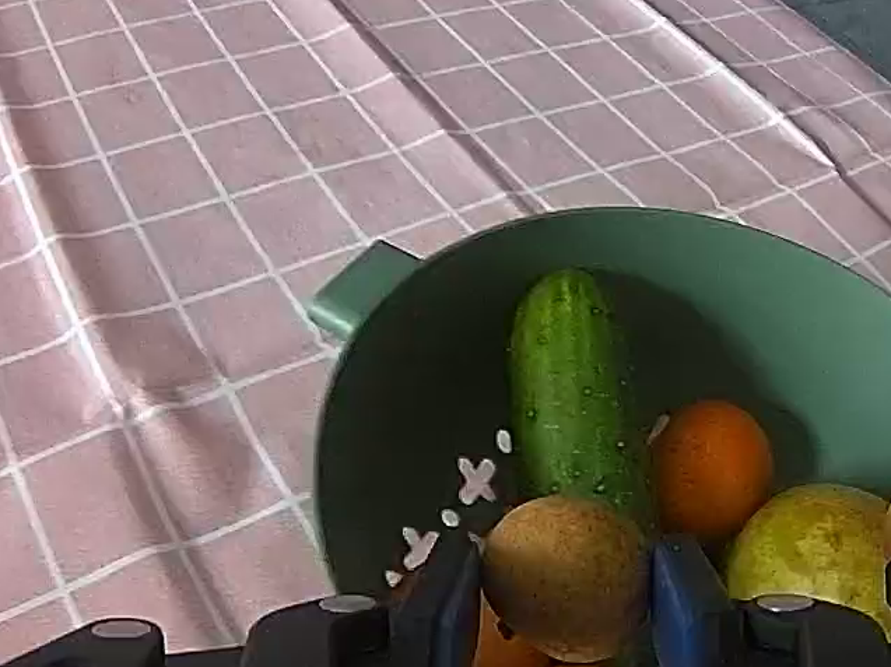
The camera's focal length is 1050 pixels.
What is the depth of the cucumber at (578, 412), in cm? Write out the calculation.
True span ≈ 3.3 cm
Opposite edges: (513, 426), (635, 401)
Span in pixels = √((635 − 513)² + (426 − 401)²) = 125 px
Depth = focal length × true span / span in pixels = 1050 × 3.3 / 125 = 27.7 cm
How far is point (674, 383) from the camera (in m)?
0.338
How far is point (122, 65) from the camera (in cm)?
43.9
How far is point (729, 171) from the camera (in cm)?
47.6
